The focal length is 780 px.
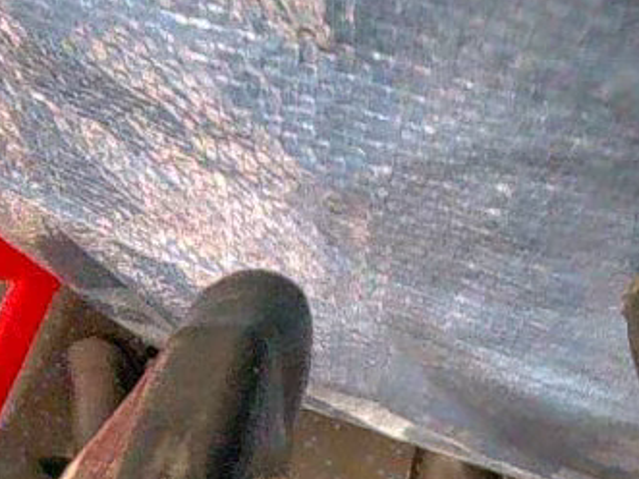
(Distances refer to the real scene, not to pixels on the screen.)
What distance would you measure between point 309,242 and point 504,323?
0.039m

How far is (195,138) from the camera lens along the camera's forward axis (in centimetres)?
12.5

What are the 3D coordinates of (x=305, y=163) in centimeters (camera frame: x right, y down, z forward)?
(-0.2, -1.1, 11.6)

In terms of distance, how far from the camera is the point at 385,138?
10.1 cm

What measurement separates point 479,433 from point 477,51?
0.413 ft

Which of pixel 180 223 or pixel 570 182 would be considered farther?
pixel 180 223

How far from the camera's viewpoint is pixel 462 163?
0.099m

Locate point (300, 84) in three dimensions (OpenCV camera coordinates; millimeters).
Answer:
(-2, -19, 98)

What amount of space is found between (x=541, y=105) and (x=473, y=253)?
0.132 feet

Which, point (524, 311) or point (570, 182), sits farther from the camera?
point (524, 311)

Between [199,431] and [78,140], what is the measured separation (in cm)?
10.3

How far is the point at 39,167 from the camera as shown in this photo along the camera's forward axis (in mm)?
177

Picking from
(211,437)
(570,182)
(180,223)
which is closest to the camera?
(211,437)

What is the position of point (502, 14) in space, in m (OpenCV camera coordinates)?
(0.018, -0.022, 0.075)

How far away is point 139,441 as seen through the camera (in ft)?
0.205

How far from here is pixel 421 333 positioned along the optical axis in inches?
6.63

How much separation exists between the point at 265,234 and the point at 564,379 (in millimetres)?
67

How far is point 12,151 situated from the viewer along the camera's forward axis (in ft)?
0.579

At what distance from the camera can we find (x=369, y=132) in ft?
0.333

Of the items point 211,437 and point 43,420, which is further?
point 43,420

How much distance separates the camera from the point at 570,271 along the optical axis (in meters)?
0.112

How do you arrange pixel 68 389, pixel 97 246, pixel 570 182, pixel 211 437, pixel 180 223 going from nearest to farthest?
pixel 211 437, pixel 570 182, pixel 180 223, pixel 97 246, pixel 68 389
